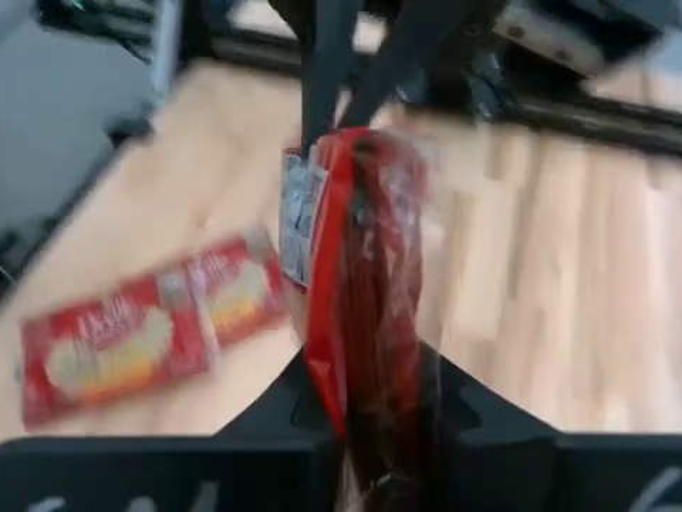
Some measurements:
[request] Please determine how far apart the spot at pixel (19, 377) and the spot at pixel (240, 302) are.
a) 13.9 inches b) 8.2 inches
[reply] b) 8.2 inches
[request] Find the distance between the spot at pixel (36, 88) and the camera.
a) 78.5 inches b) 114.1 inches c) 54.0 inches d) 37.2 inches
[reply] a) 78.5 inches
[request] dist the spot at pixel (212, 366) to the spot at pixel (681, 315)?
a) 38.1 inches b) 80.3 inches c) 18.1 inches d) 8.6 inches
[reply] c) 18.1 inches
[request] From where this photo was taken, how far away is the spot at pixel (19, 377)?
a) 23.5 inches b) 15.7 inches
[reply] b) 15.7 inches
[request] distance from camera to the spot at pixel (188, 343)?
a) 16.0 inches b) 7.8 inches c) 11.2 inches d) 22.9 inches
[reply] a) 16.0 inches
